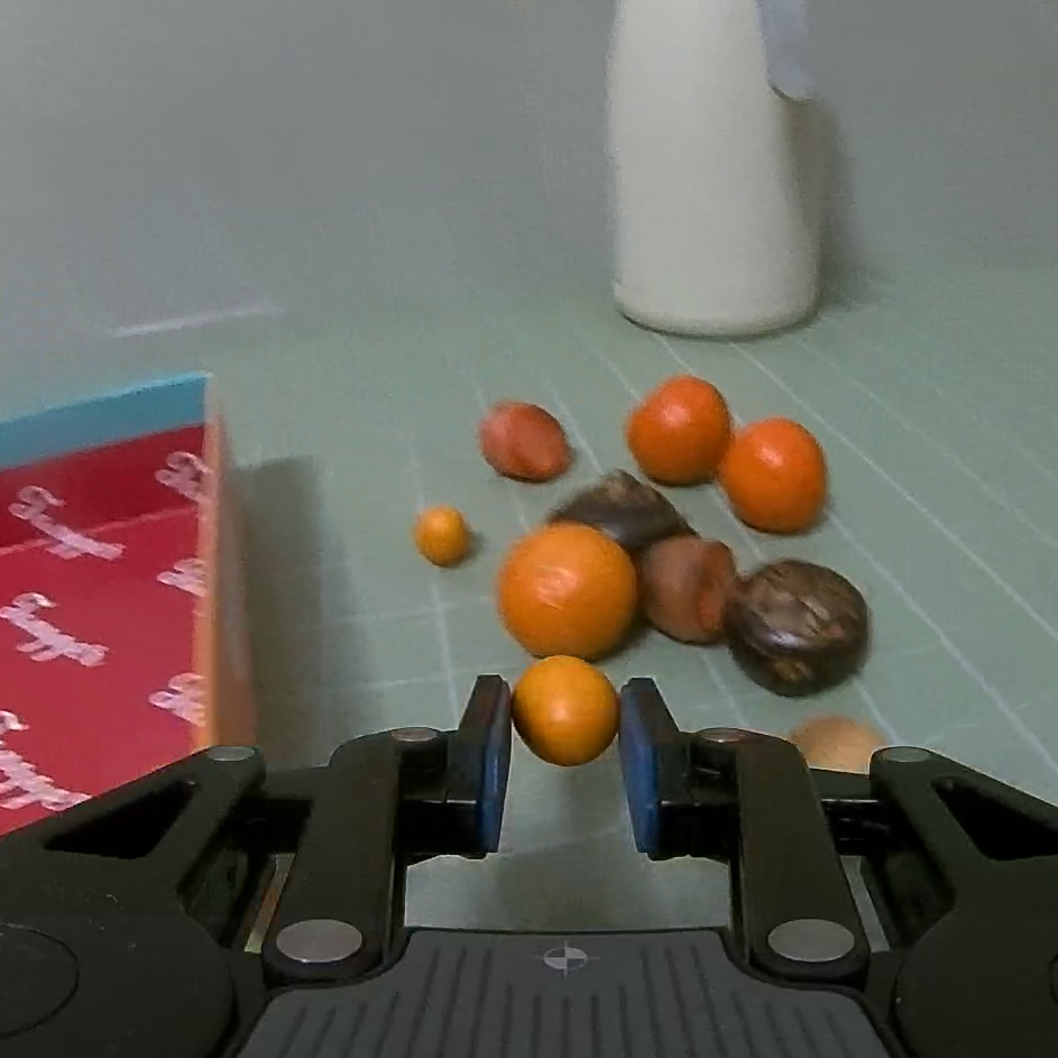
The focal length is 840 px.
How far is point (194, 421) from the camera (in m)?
0.297
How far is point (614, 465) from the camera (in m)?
0.346
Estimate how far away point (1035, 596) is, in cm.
25.1
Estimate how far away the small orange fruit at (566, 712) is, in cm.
13.7
